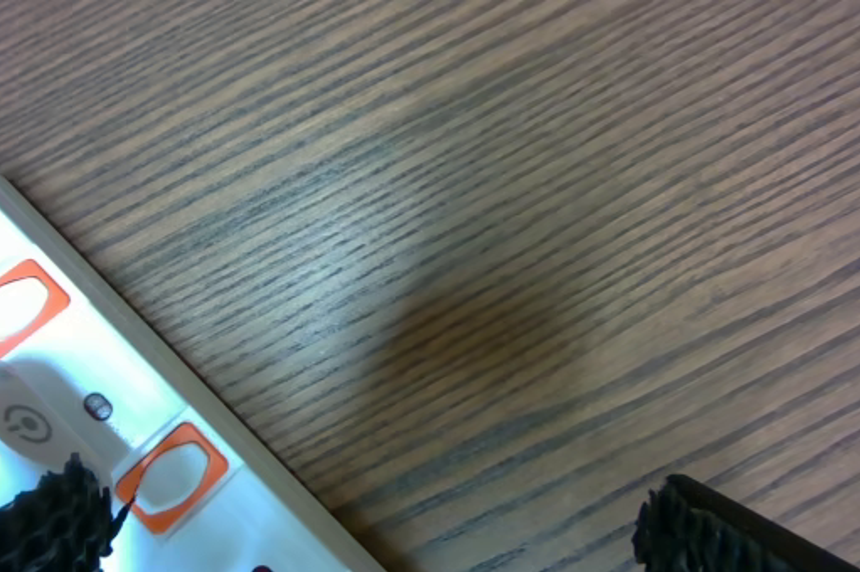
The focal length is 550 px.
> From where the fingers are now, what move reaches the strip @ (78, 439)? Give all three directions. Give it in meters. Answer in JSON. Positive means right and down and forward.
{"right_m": -0.062, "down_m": -0.001, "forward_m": 0.015}
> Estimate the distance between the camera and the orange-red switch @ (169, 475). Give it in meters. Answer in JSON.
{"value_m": 0.121}
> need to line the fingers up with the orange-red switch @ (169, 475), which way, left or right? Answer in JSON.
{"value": "left"}
